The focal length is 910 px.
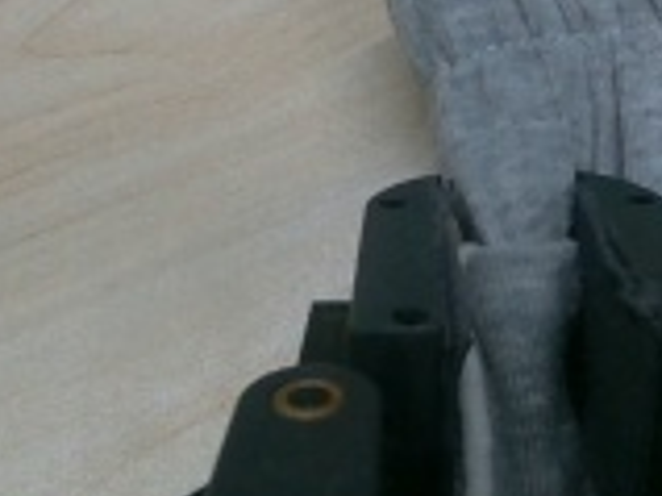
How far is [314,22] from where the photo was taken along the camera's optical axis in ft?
0.426

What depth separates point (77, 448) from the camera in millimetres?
116

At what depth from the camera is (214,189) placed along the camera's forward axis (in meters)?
0.124

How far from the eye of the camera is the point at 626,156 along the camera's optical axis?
10.3cm

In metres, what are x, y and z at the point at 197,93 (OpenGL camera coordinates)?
(-0.018, 0.022, -0.129)

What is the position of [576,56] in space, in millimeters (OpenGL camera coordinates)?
(31, 24, -109)

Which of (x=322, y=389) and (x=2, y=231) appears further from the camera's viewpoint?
(x=2, y=231)

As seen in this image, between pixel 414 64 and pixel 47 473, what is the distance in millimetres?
66

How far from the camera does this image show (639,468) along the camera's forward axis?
7.4 cm

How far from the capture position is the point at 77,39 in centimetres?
13.3

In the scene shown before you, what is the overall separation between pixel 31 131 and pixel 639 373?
0.298 ft

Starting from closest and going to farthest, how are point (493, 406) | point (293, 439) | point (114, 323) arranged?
point (293, 439), point (493, 406), point (114, 323)

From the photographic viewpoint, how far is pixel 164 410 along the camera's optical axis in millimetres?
116

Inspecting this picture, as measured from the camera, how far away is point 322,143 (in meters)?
0.124

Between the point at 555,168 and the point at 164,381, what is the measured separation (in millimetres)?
55

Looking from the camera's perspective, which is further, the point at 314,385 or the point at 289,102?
the point at 289,102

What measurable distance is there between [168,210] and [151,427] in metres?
0.028

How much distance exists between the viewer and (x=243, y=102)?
12.7 cm

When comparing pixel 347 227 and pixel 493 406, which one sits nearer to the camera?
pixel 493 406

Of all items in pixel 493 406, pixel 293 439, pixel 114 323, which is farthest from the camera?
pixel 114 323

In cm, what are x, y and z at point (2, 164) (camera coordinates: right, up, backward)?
(-4.4, 1.2, -12.8)

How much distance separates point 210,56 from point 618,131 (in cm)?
5.8
